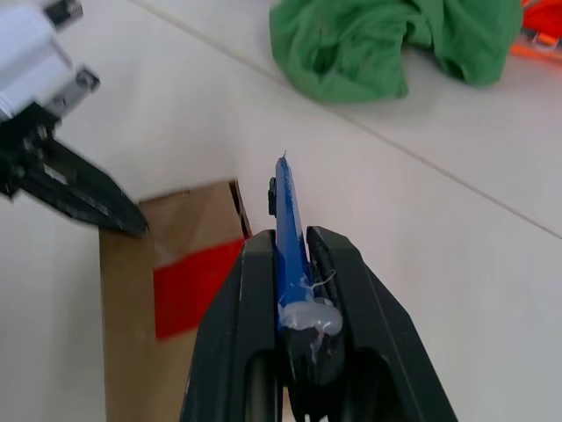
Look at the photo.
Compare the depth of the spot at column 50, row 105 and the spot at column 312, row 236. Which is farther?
The spot at column 50, row 105
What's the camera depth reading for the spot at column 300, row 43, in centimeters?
34.7 centimeters
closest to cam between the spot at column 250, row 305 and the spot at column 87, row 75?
The spot at column 250, row 305
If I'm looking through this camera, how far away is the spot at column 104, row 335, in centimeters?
18.6 centimeters
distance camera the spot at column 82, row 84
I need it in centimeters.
19.3 centimeters
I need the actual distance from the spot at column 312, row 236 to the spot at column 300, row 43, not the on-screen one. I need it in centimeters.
31.4 centimeters
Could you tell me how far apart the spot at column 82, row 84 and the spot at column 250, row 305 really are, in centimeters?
19.0 centimeters
